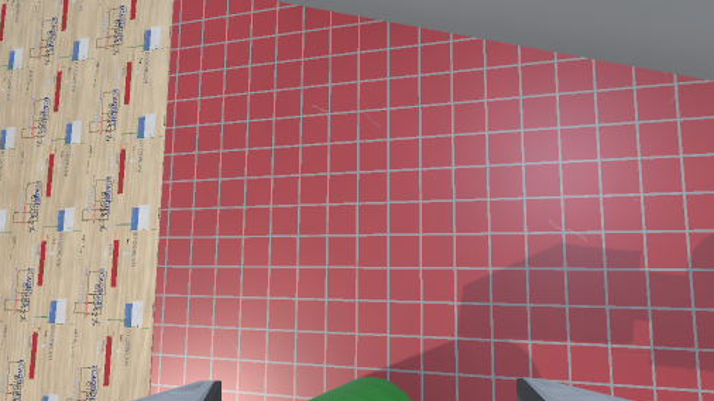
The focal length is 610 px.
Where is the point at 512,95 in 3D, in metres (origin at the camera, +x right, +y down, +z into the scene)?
(0.057, -0.038, 0.225)

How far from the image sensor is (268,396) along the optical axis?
23.7cm

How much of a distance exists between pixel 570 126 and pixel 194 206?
15.4cm

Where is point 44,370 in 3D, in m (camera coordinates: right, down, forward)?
(-0.693, 0.378, 1.321)

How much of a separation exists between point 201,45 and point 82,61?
51.57 inches

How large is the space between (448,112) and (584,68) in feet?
0.163

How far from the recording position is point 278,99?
0.832ft

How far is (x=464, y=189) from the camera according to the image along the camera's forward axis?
225mm

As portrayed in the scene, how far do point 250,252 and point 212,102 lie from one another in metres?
0.069

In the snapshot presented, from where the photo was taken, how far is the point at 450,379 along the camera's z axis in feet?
0.715

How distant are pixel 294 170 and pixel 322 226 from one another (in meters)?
0.027

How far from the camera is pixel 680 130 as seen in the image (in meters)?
0.207

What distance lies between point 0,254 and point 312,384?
4.721ft

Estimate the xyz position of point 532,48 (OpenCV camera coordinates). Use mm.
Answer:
(64, -56, 225)

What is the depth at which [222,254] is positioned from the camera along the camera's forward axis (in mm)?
252

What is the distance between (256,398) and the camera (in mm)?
239

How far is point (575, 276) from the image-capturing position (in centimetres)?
21.0

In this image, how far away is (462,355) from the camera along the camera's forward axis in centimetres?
21.8
